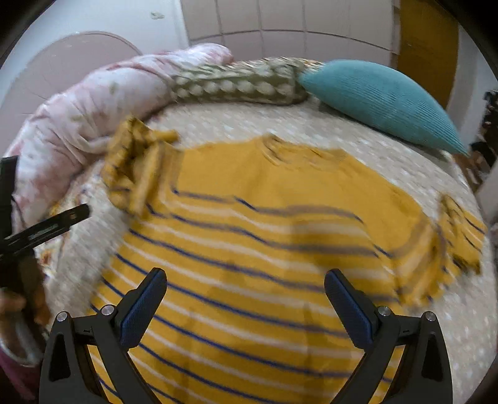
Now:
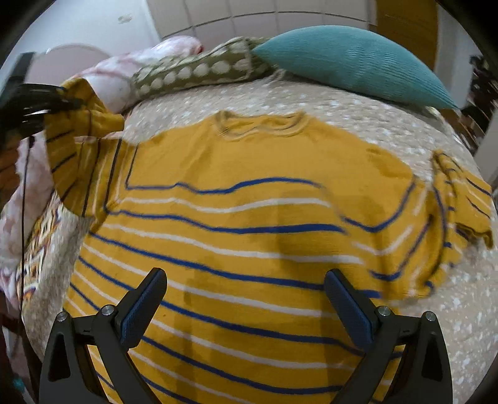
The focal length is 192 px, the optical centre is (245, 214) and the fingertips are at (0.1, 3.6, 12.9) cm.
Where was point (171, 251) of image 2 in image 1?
[225, 260]
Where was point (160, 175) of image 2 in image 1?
[208, 185]
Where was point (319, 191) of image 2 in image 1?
[351, 219]
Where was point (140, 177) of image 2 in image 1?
[188, 184]
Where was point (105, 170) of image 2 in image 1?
[152, 170]
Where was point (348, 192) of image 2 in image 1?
[373, 223]
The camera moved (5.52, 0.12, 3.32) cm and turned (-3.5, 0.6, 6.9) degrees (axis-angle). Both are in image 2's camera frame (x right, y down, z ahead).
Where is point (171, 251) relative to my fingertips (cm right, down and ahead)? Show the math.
Same point in image 1: (225, 260)
Lens distortion: too large to triangulate
Depth by eye ≈ 16.6 cm
Right of the camera ≈ -6.9 cm
Down from the camera ≈ 3.5 cm
From the fingertips = (right, down, depth) - fingertips = (-6.9, 3.5, 16.6) - (0.1, 3.6, 12.9) = (-7.0, -0.1, 3.7) cm
Would closing now pinch that exact spot? no
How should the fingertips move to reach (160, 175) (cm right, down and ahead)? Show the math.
Same point in image 1: (208, 185)
Lens distortion: too large to triangulate
Depth by eye ≈ 23.1 cm
Right of the camera ≈ -11.3 cm
Down from the camera ≈ -5.1 cm
From the fingertips = (right, down, depth) - fingertips = (-11.3, -5.1, 23.1) - (0.1, 3.6, 12.9) = (-11.4, -8.7, 10.2) cm
Would closing now pinch that exact spot? no
